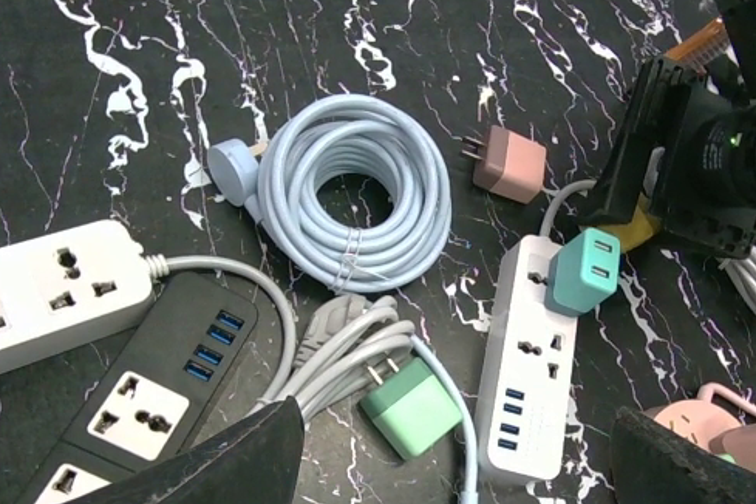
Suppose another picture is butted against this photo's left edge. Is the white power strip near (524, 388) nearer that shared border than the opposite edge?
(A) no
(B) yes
A
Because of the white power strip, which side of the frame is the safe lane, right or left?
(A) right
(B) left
B
